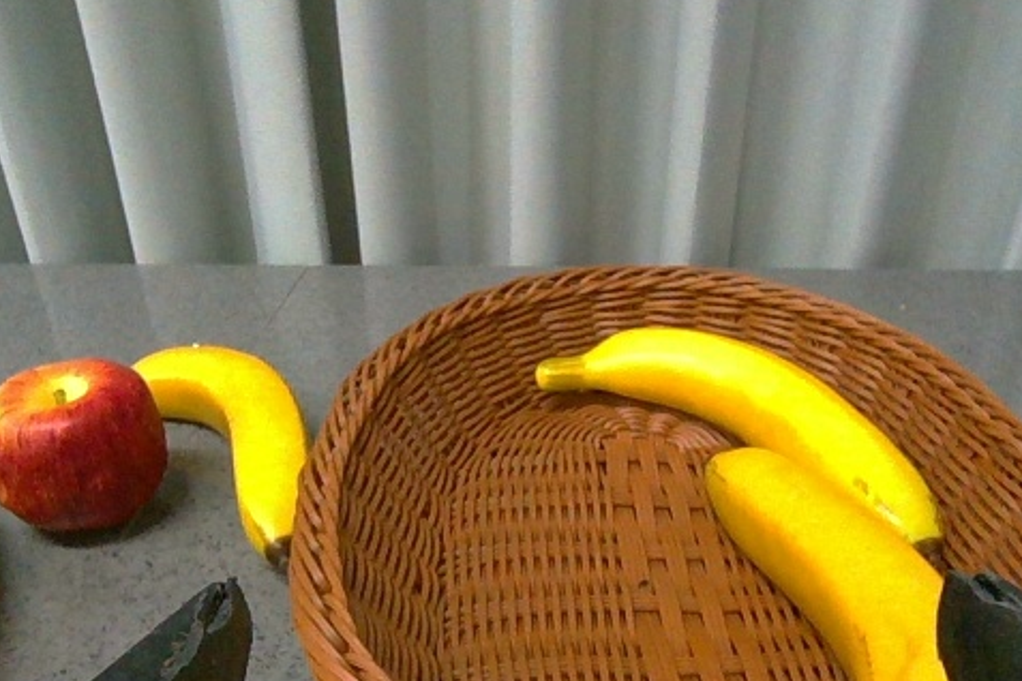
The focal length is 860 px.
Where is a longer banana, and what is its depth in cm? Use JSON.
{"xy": [733, 384], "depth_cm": 38.3}
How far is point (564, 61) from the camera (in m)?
0.581
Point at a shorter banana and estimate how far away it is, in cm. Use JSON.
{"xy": [228, 390], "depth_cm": 40.2}
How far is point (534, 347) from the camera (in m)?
0.424
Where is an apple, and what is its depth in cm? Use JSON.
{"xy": [71, 429], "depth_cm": 33.4}
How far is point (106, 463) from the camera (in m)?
0.343
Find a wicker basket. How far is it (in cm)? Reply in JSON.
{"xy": [536, 630], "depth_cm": 29.7}
